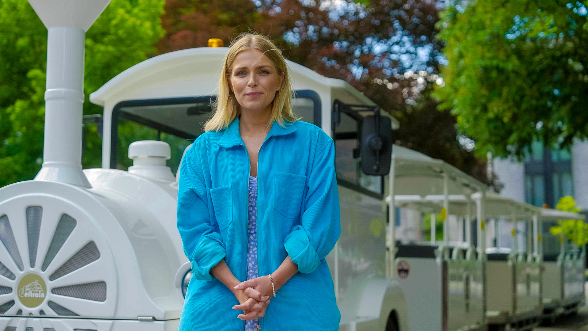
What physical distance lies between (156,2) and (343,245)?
13.3 metres

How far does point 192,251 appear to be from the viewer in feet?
7.06

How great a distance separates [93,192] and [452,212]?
1118 centimetres

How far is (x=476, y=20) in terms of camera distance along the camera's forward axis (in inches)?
373

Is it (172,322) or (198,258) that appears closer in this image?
(198,258)

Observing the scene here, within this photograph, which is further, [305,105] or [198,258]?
[305,105]

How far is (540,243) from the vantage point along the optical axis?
14.9 m

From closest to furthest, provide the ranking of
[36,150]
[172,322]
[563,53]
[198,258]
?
1. [198,258]
2. [172,322]
3. [563,53]
4. [36,150]

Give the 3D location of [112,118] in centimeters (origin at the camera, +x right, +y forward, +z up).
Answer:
(-138, 487, 36)

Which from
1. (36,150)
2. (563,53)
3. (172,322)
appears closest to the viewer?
(172,322)

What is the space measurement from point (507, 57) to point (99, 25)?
10.1 meters

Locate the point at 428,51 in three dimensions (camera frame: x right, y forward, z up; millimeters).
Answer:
(3490, 16531, 2944)

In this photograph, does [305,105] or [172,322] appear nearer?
[172,322]

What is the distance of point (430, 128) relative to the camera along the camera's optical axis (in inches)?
650

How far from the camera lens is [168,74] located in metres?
4.61

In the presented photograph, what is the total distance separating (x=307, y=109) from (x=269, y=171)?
221cm

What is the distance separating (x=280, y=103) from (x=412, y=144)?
1449cm

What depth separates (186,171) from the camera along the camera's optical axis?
2.27 m

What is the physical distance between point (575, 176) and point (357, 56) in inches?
1003

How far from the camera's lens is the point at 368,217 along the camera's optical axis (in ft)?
17.3

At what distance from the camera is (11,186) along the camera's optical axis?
3236 millimetres

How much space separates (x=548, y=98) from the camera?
865 cm

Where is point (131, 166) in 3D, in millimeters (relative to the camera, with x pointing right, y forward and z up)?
(-1070, 4207, -7)
